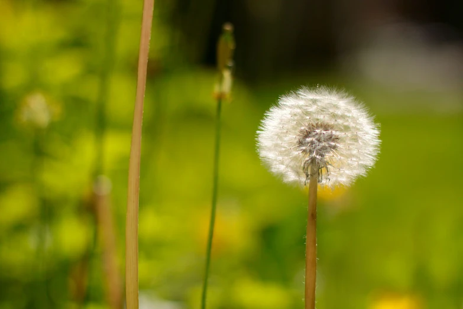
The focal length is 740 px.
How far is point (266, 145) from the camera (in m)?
0.25
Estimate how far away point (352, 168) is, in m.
0.26
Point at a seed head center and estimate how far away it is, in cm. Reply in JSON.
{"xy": [317, 146], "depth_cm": 25.3}
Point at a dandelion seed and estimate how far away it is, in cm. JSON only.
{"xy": [318, 137], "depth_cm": 25.4}
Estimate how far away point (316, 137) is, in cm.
25.4
